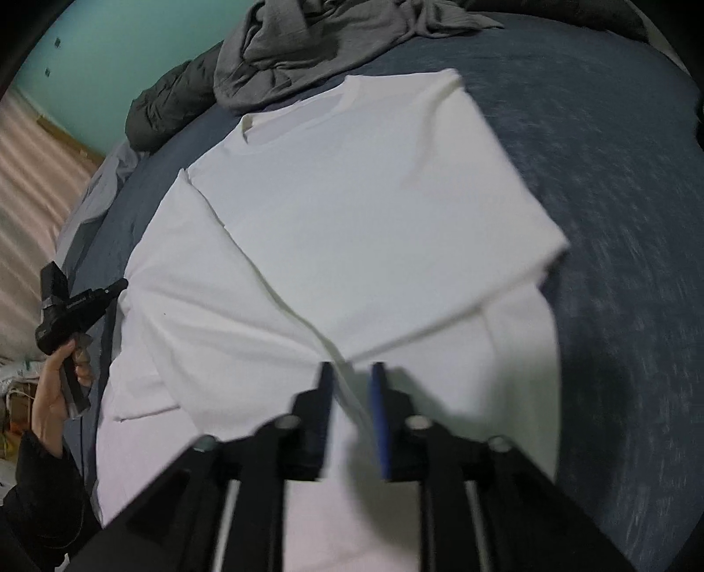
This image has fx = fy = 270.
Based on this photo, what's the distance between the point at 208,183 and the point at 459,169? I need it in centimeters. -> That's roughly 30.4 centimeters.
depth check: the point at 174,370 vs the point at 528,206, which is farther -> My answer is the point at 174,370.
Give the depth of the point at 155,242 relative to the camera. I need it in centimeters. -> Roughly 29.0 centimeters from the viewpoint.
